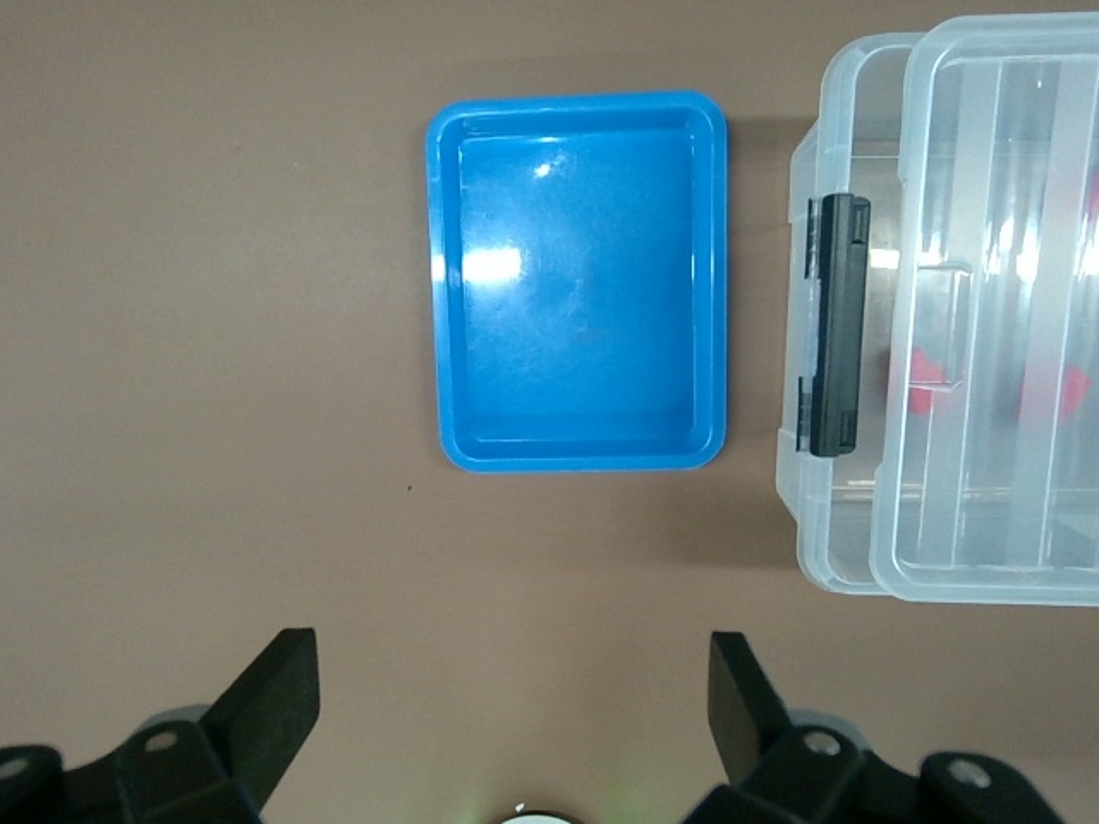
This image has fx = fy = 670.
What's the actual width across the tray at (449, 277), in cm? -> 26.5 cm.
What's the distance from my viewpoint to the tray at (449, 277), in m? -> 0.609 m.
